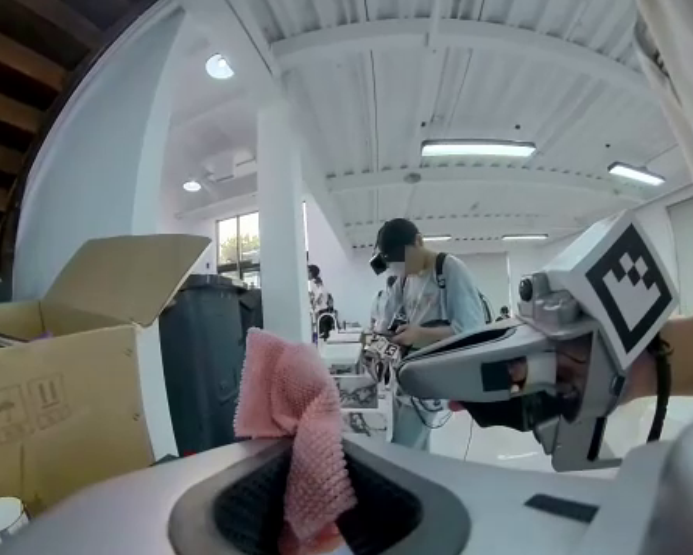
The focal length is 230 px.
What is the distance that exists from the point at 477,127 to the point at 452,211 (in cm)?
198.5

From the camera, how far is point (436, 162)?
2.875 metres

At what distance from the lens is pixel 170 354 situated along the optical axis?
705 millimetres

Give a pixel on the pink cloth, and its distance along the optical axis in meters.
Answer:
[295,420], 0.088 meters

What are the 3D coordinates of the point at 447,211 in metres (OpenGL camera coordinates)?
(1.752, 1.171, -4.073)

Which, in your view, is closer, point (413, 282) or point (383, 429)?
point (383, 429)

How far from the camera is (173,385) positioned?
2.241ft

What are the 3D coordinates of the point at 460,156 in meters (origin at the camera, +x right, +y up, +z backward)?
(1.390, 1.489, -2.745)

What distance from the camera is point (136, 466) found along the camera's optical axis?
0.234 meters

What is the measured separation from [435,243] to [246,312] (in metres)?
3.823

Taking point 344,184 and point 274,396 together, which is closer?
point 274,396

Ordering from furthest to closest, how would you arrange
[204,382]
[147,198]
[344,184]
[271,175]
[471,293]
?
1. [344,184]
2. [271,175]
3. [471,293]
4. [204,382]
5. [147,198]

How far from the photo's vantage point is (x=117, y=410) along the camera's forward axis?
230 mm

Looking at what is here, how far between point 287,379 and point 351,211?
397.0cm

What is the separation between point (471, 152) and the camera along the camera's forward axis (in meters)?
2.083

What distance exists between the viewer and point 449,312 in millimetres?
937

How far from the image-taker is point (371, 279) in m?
4.238

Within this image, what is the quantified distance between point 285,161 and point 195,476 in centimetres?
162.0
